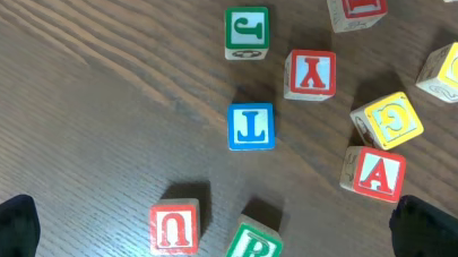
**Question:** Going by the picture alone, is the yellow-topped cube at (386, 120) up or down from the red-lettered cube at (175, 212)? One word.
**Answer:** Up.

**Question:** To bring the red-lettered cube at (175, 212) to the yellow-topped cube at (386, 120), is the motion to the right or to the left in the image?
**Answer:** Right.

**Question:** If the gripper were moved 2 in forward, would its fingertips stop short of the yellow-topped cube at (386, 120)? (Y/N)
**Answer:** Y.

